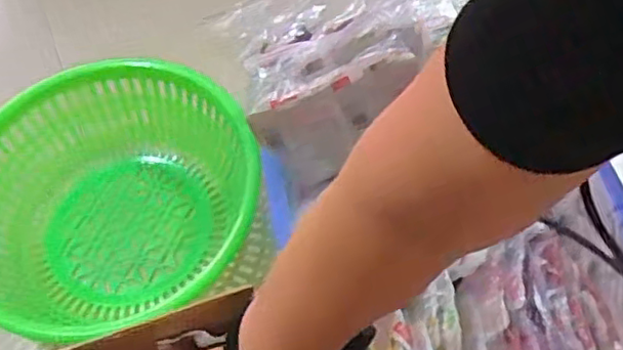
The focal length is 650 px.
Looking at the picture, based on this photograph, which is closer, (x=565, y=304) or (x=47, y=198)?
(x=565, y=304)

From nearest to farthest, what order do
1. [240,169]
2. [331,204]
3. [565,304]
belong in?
[331,204] → [565,304] → [240,169]

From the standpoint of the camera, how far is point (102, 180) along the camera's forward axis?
2.723 feet

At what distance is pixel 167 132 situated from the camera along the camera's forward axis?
857 millimetres

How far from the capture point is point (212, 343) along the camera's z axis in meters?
0.50

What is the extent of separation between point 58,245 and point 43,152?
12.3 cm

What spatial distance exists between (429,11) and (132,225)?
0.44 meters

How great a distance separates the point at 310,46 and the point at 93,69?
31.8 centimetres

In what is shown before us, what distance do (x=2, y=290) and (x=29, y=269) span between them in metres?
0.06

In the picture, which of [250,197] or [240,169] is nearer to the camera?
[250,197]

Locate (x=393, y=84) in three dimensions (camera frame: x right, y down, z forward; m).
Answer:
(0.073, -0.081, 0.574)

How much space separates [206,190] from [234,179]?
1.70 inches

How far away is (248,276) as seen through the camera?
76.3cm

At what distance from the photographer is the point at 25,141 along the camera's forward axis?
81.4cm

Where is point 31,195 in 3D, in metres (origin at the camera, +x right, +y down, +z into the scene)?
(-0.350, 0.026, 0.803)

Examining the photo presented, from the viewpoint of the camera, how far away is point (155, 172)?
0.84 metres

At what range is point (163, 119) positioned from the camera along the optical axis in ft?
2.79

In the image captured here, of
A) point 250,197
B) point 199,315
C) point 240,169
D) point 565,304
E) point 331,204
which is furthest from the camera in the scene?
point 240,169

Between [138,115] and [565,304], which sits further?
[138,115]

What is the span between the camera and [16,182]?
2.629 ft

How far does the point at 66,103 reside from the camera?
0.85 metres

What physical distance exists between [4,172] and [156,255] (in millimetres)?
218

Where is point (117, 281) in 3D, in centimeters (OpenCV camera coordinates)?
(-23.1, 12.7, 77.1)
